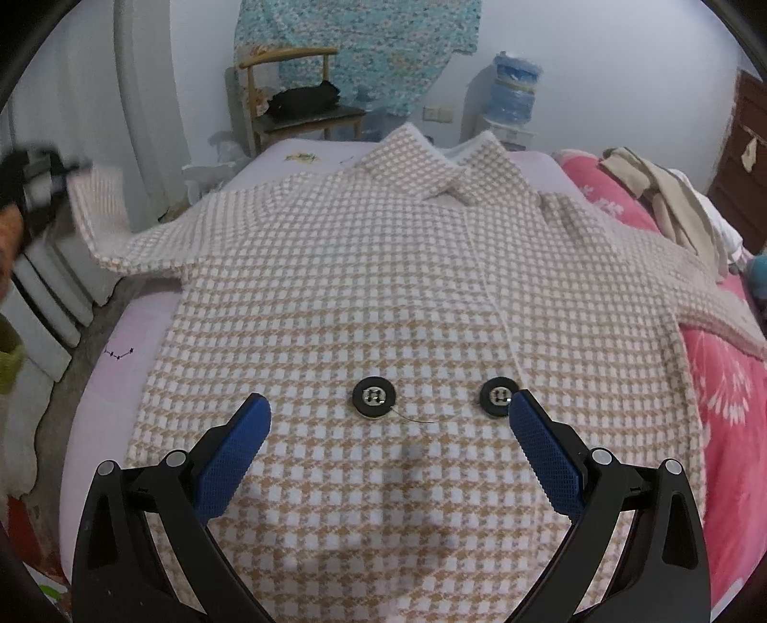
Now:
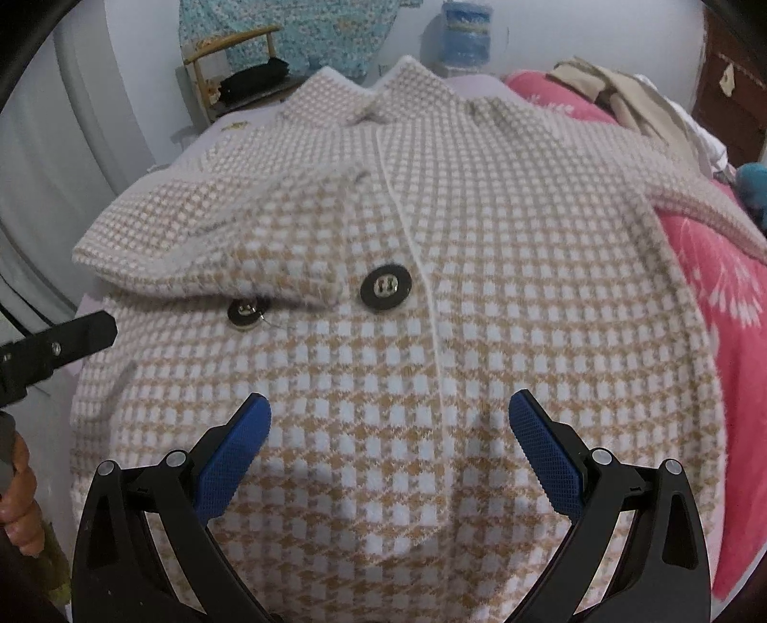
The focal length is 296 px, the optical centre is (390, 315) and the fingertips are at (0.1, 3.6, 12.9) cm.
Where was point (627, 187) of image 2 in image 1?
[665, 310]
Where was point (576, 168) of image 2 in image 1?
[628, 286]
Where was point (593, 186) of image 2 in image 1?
[640, 307]
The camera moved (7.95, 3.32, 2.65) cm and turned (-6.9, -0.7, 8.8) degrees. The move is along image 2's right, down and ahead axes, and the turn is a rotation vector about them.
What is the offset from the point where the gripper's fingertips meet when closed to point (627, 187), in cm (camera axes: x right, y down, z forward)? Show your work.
Same point in image 1: (665, 310)
Lens distortion: too large to triangulate
Estimated depth ≈ 16.5 cm
Right of the camera ≈ 19.3 cm
Down from the camera ≈ -10.4 cm
From the fingertips = (right, down, depth) - fingertips = (19.3, -10.4, 16.5) - (0.1, 3.6, 12.9) = (19.2, -14.0, 3.6) cm
Would closing now pinch that exact spot? no
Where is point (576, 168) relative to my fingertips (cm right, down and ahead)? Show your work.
Same point in image 1: (628, 286)
Lens distortion: too large to triangulate
Estimated depth ≈ 19.6 cm
Right of the camera ≈ 16.2 cm
Down from the camera ≈ -12.8 cm
From the fingertips = (right, down, depth) - fingertips = (16.2, -12.8, 19.6) - (0.1, 3.6, 12.9) = (16.1, -16.4, 6.7) cm
Would closing now pinch that exact spot? no
